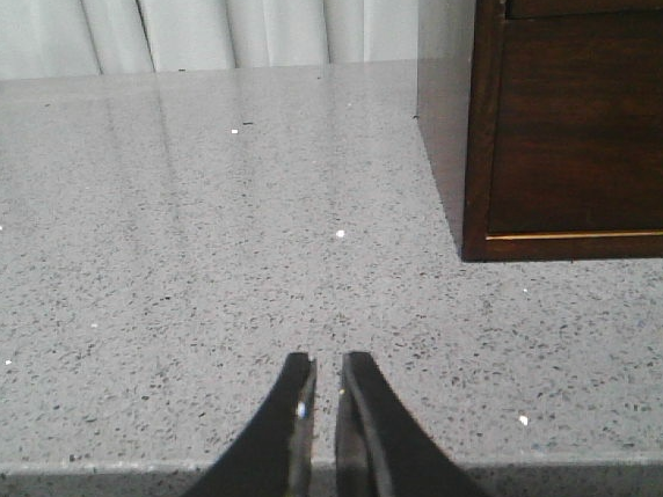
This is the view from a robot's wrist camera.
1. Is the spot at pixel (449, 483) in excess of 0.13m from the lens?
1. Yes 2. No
2. No
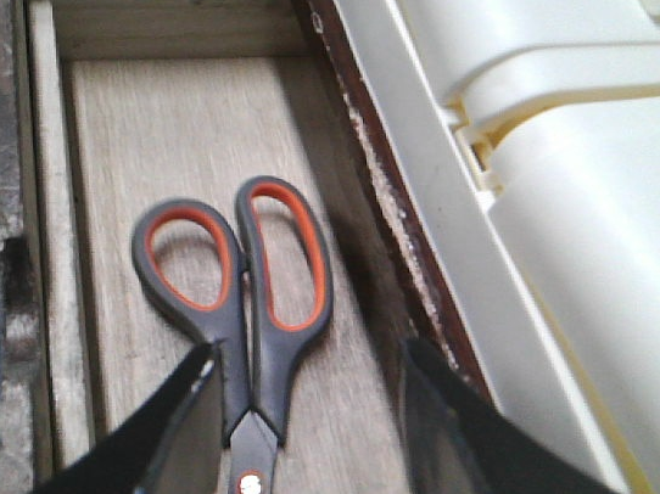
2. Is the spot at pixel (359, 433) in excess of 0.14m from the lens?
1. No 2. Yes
2. Yes
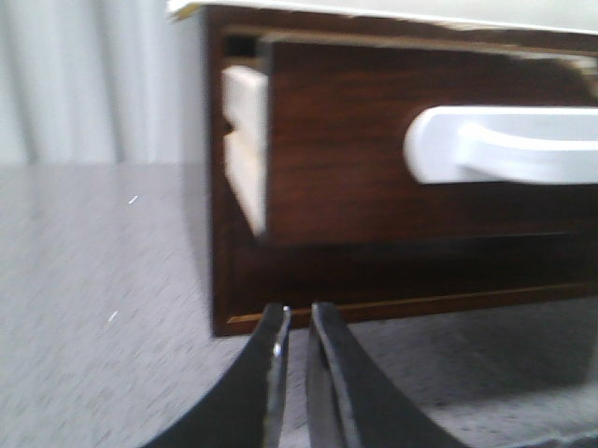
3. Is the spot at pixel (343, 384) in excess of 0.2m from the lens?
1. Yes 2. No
2. No
